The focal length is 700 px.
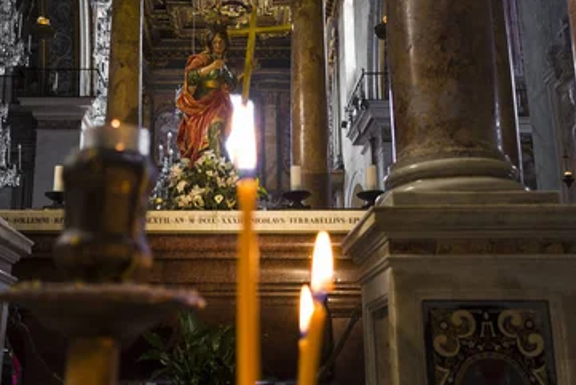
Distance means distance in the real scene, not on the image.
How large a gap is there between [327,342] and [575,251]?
133 cm

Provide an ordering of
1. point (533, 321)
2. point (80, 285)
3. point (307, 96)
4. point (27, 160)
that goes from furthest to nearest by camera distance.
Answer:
point (27, 160)
point (307, 96)
point (533, 321)
point (80, 285)

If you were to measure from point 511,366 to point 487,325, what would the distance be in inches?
7.5

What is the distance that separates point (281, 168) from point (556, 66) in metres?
10.3

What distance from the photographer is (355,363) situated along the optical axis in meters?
4.47

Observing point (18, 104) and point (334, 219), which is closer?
point (334, 219)

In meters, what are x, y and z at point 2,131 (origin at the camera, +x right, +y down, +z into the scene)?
(-5.84, -1.24, 13.85)

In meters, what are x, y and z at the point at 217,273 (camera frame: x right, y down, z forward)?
(-0.47, 0.55, 4.67)

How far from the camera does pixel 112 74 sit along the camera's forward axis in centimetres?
924

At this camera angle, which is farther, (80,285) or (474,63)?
(474,63)

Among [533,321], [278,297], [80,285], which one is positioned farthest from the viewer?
[278,297]

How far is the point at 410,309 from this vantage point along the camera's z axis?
3.06m

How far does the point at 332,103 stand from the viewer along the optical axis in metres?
21.0

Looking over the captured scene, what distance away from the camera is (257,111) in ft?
66.7

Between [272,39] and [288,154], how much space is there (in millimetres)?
3554

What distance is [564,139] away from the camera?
10618 millimetres

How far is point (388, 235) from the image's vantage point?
10.3 feet

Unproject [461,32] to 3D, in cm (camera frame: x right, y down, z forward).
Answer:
(85, -78, 347)

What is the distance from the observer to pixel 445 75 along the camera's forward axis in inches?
135

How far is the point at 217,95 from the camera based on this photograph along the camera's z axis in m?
9.12

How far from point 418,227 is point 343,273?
1558 millimetres

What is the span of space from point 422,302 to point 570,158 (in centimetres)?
819

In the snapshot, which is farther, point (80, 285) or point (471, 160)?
point (471, 160)
